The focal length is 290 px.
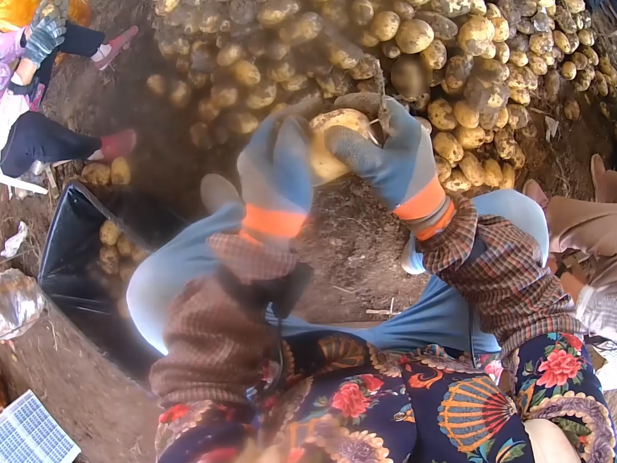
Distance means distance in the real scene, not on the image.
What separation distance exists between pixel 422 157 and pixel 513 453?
26.4 cm

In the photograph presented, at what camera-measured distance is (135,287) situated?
34.7cm

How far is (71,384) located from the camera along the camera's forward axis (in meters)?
0.913

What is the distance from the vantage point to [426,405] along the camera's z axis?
0.214 meters

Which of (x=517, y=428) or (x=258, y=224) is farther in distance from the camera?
(x=258, y=224)

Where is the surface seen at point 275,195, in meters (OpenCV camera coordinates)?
(-0.030, -0.032, 0.258)

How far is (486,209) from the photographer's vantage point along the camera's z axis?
13.12 inches

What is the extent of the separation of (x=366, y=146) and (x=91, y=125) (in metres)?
1.048

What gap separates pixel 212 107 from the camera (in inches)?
28.59

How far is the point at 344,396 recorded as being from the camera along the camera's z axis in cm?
23.8

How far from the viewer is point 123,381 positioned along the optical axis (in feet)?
2.721

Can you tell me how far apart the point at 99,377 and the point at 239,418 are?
1089mm

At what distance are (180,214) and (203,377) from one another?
1.982 ft

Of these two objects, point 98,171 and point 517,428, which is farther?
point 98,171

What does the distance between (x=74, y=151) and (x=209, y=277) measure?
29.21 inches

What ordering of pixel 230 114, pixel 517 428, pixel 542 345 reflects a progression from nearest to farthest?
pixel 517 428
pixel 542 345
pixel 230 114

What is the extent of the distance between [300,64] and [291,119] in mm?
529

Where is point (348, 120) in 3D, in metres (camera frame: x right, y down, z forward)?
(0.037, -0.102, 0.249)

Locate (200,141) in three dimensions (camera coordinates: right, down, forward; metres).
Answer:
(-0.311, -0.262, 0.768)

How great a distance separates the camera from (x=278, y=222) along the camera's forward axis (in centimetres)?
26.8

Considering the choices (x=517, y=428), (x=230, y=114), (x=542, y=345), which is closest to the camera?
(x=517, y=428)

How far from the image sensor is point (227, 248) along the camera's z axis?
0.260 m
